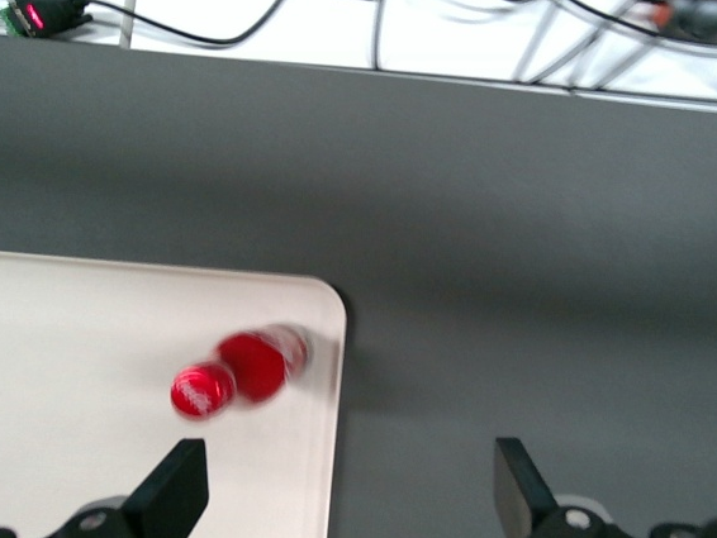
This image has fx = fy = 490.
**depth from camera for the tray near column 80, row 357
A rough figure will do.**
45 centimeters

